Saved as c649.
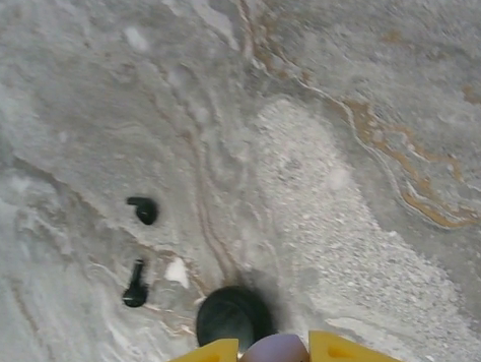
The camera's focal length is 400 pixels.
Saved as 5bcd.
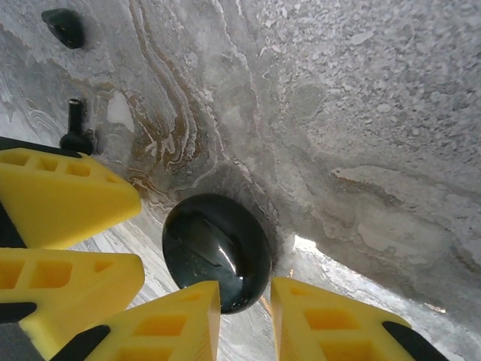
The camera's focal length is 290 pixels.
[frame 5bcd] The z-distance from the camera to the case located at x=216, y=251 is 10.4 cm.
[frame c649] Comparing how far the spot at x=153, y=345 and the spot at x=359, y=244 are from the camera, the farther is the spot at x=153, y=345.
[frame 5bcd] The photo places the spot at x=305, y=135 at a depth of 9.8 cm.
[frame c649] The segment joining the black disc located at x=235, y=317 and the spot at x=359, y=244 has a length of 7.8 cm.
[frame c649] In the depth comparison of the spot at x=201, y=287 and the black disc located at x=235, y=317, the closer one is the black disc located at x=235, y=317.
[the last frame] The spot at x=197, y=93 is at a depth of 11.7 cm.
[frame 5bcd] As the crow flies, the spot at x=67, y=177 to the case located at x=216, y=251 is 7.5 cm.
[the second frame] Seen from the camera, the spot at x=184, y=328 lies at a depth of 6.3 cm.
